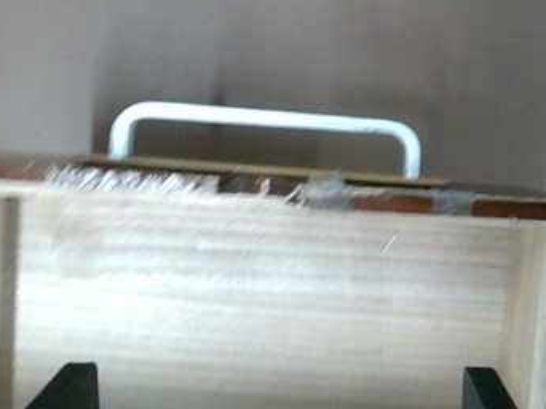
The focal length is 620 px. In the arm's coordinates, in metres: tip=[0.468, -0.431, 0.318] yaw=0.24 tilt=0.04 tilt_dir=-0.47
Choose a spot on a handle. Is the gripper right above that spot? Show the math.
Handle: at (122, 139)
Where the gripper would land: (292, 212)
Error right in the image ~ -0.119 m
Error up in the image ~ 0.038 m
Image right, in the arm's axes = (cos(yaw), sin(yaw)) = (cos(0.24), sin(0.24)) = (0.971, 0.238)
Image up, in the arm's axes = (-sin(yaw), cos(yaw)) = (-0.238, 0.971)
Move = error right * image right + error up * image up = -0.119 * (0.971, 0.238) + 0.038 * (-0.238, 0.971) = (-0.125, 0.009) m
Target = tip + move = (0.468, -0.431) + (-0.125, 0.009) = (0.343, -0.422) m
Length of the move = sqrt((-0.125)**2 + 0.009**2) = 0.125 m
Lined up (within 0.02 m)? 0.125 >= 0.02, so no
